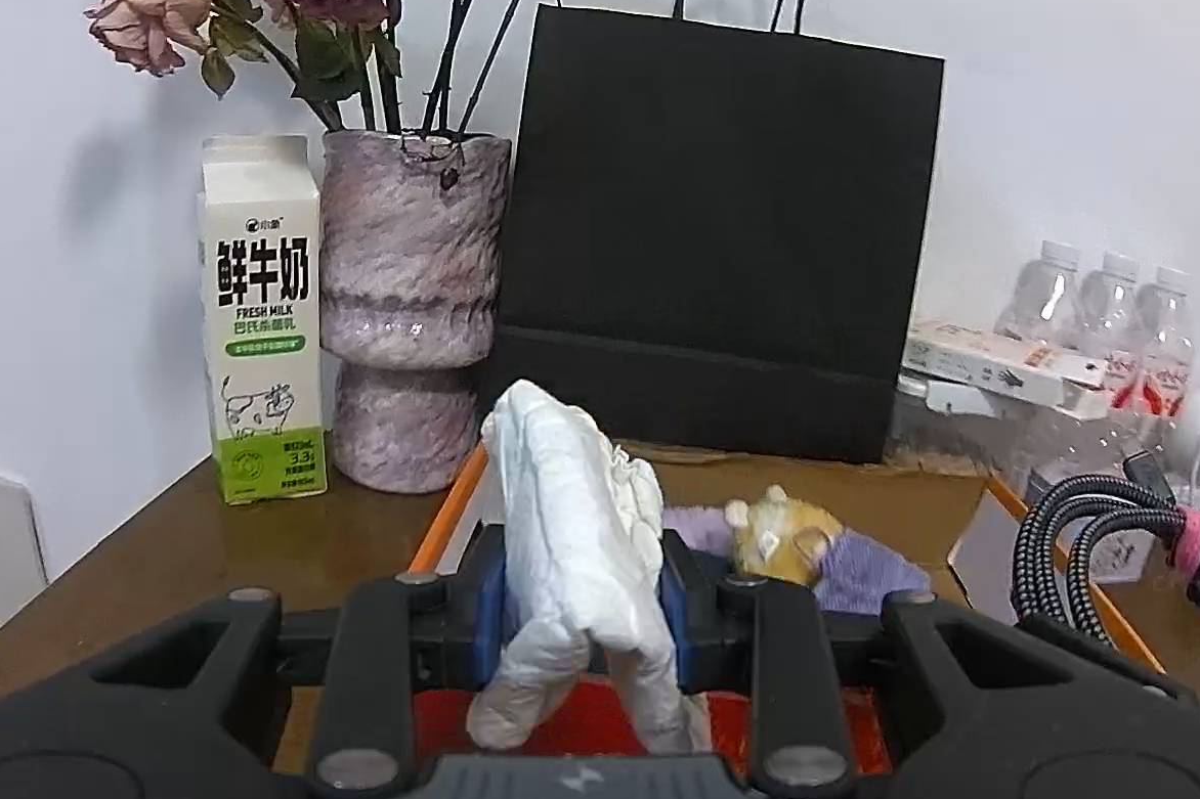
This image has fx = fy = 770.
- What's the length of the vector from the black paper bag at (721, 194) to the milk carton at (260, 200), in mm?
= 274
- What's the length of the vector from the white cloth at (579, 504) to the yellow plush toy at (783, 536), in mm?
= 248
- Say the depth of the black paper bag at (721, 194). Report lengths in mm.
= 440
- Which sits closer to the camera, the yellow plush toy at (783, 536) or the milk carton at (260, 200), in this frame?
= yellow plush toy
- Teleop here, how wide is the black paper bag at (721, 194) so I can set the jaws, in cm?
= 24.9
